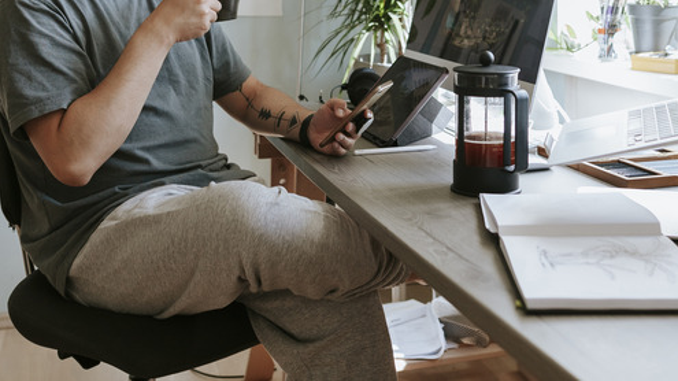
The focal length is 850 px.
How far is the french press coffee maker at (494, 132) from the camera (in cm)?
122.5
